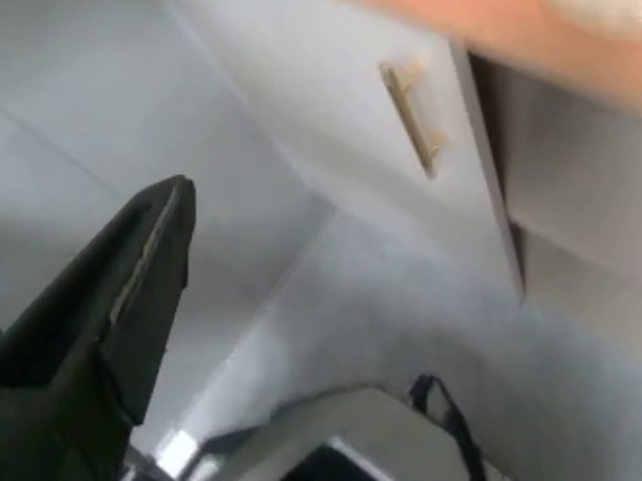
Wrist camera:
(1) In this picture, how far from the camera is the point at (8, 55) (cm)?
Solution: 65.4 cm
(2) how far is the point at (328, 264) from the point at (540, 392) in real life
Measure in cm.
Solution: 45.5 cm
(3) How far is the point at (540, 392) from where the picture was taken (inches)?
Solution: 38.7 in
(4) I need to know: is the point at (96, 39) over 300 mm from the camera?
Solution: Yes
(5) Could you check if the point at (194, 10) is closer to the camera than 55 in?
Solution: Yes
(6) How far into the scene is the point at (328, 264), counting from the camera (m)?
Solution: 1.230 m
